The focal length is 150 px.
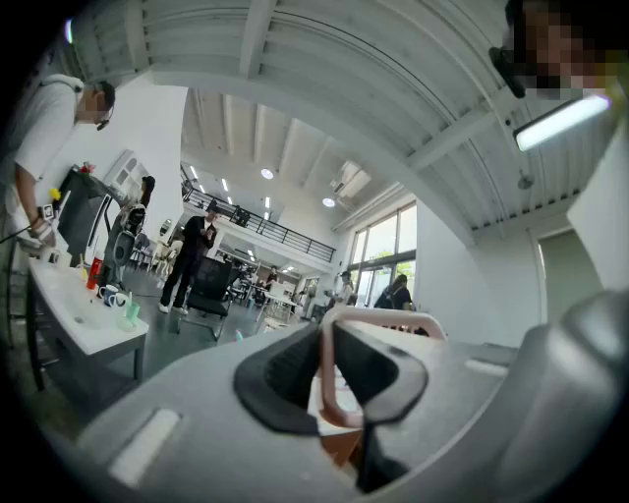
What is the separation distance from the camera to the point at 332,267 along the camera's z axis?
6994 millimetres

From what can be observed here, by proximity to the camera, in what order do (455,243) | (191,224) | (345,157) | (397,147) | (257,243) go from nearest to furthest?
(397,147) < (191,224) < (455,243) < (345,157) < (257,243)

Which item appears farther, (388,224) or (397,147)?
(388,224)

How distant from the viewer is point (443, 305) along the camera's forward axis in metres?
2.133

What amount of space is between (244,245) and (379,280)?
6228 millimetres

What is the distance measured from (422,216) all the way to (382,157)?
288.3 centimetres

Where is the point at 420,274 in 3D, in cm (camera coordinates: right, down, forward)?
(220.2, 57.8, 287.7)

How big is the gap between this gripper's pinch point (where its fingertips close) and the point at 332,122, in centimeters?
155.3

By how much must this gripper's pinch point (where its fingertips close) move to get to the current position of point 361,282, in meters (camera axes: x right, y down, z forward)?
(1.531, 1.219, 5.232)

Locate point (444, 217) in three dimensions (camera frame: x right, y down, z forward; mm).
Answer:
(1735, -430, 1684)

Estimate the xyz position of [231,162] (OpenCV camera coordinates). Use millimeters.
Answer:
(-4307, -4193, 6006)

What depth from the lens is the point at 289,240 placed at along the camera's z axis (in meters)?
6.768

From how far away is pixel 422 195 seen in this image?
60.54 inches

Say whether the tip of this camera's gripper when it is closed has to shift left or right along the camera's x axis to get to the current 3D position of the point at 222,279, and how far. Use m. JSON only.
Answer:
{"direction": "left", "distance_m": 1.423}

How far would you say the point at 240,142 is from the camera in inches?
208.85

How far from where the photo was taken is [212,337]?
1516mm

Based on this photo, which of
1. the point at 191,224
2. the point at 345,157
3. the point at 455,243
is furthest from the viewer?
the point at 345,157

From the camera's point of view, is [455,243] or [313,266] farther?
[313,266]

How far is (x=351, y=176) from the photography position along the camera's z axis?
4.844 m

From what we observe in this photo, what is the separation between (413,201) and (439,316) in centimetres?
353.9

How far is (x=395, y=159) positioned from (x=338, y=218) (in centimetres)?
668.8

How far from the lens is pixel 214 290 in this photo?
1803mm

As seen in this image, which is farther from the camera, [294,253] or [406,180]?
[294,253]

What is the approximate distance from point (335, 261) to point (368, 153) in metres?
5.886

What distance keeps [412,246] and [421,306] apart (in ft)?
5.871

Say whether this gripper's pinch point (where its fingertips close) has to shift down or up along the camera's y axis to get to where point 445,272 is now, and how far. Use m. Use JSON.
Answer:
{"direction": "down", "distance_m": 0.416}

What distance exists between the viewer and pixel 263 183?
6585mm
